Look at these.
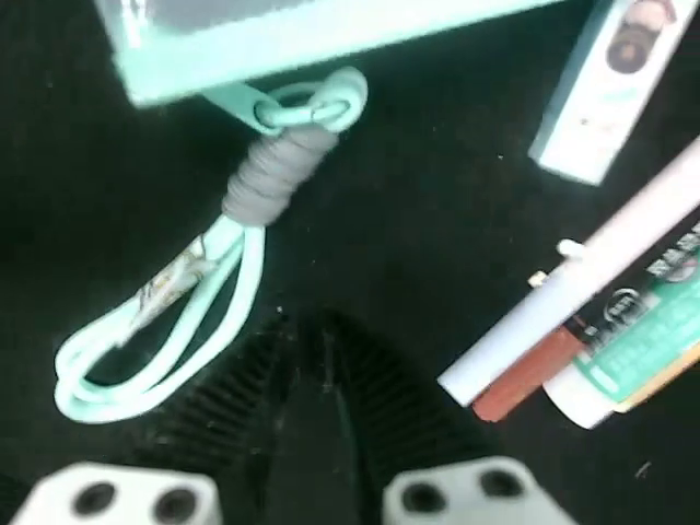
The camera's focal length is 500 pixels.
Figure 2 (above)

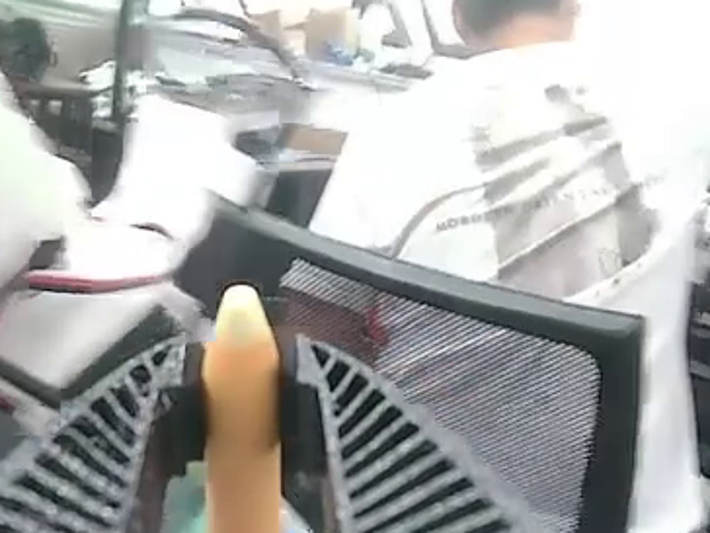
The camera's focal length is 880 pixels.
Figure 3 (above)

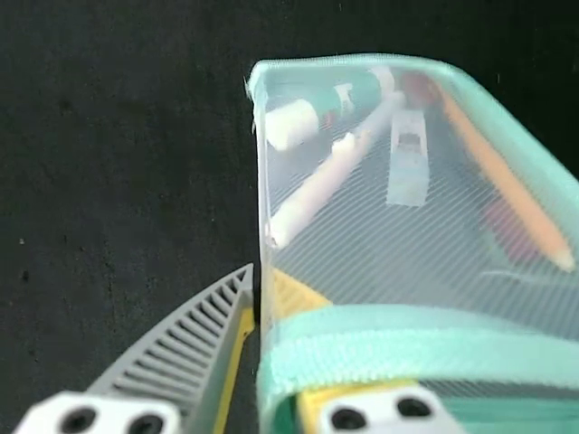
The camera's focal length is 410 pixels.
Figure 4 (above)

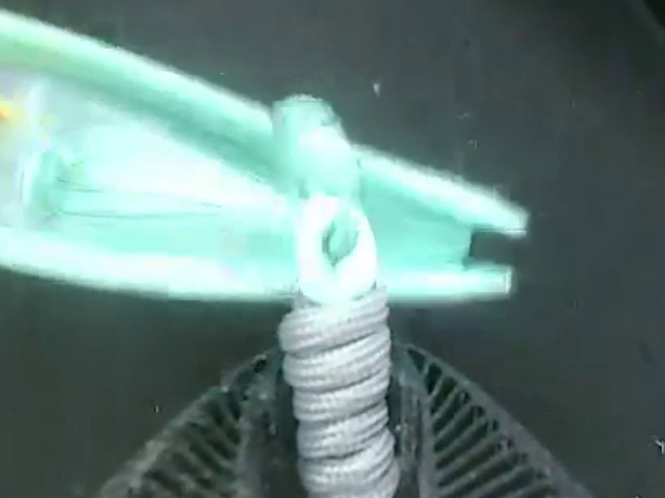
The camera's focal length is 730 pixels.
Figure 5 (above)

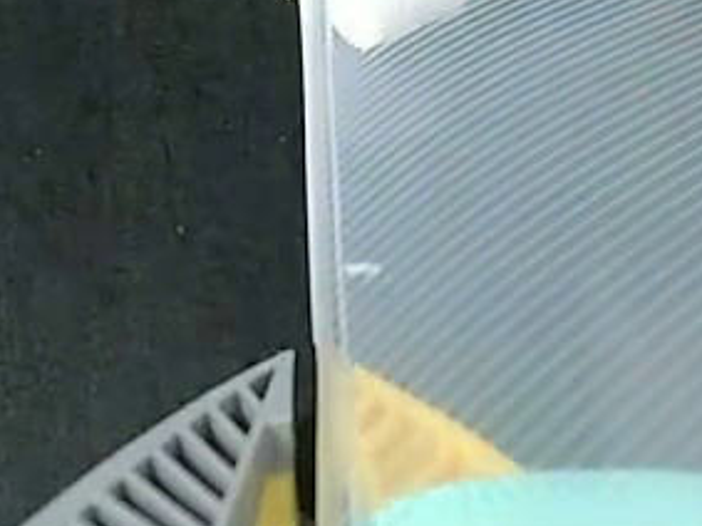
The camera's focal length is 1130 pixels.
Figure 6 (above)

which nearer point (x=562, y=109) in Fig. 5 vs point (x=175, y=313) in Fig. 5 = Point (x=175, y=313) in Fig. 5
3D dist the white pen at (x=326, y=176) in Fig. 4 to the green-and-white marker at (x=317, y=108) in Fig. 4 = 4 centimetres
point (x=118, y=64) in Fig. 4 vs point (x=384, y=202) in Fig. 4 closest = Point (x=384, y=202) in Fig. 4
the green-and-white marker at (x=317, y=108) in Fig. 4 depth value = 24 centimetres
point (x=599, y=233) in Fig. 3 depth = 83 centimetres
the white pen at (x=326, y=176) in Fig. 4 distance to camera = 23 centimetres
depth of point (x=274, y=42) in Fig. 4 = 26 centimetres
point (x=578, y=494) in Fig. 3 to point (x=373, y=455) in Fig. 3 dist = 61 centimetres
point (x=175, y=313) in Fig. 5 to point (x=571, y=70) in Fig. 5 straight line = 25 centimetres
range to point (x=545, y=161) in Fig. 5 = 38 centimetres
